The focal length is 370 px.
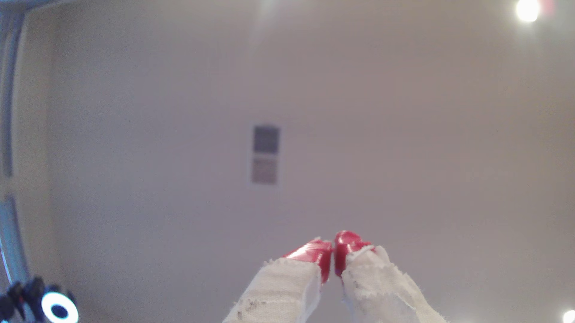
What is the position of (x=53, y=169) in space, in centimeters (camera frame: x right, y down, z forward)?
(-64.3, 0.1, 74.5)

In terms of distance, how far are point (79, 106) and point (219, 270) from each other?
1.672 feet

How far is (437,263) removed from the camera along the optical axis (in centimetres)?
73.6

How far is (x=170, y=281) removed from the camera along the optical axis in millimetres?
783

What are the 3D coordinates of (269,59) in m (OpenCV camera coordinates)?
(-0.062, -0.208, 0.671)

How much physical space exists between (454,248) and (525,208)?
20.4 cm

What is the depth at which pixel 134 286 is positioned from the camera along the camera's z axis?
2.612 ft

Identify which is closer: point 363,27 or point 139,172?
point 363,27

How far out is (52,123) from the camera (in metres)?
0.720

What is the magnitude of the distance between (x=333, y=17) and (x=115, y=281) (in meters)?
0.810

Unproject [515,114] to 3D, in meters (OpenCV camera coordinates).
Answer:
(0.458, -0.116, 0.660)

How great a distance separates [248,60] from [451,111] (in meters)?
0.406

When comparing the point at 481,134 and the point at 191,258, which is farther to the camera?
the point at 191,258

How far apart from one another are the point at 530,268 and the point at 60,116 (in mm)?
1239

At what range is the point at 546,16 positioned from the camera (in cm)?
60.2

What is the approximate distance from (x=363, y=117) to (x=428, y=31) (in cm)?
22.2

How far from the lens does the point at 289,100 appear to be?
2.250ft

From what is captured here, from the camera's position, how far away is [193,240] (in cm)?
75.6

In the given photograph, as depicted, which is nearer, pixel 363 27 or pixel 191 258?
pixel 363 27

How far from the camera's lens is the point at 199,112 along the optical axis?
70.0 cm

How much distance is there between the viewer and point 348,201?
0.719 meters
